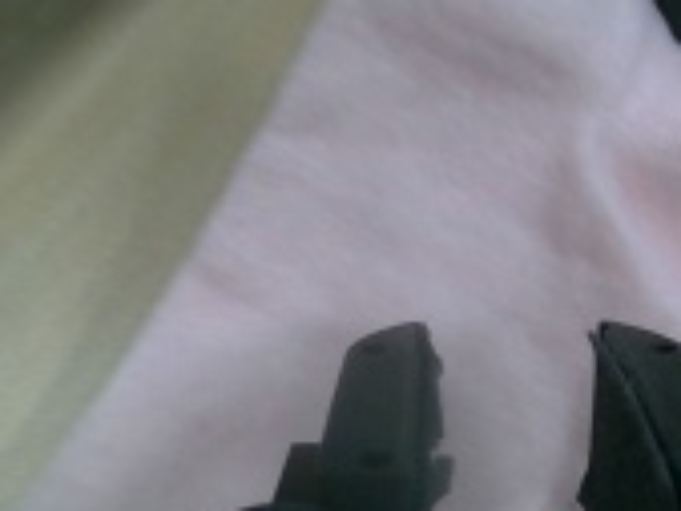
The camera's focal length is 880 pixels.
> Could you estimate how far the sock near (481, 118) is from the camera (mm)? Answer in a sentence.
The camera sees the sock near (481, 118) at a depth of 122 millimetres.
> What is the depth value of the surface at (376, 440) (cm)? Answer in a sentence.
The distance between the lens and the surface at (376, 440) is 7.7 centimetres.
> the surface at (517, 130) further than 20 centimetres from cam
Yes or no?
No.
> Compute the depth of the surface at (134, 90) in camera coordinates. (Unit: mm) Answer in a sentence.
From where the picture was taken, the surface at (134, 90) is about 159 millimetres away.
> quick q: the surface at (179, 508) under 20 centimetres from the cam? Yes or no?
Yes.
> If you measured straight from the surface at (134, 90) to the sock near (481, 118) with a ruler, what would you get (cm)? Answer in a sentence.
The distance from the surface at (134, 90) to the sock near (481, 118) is 6.7 centimetres.
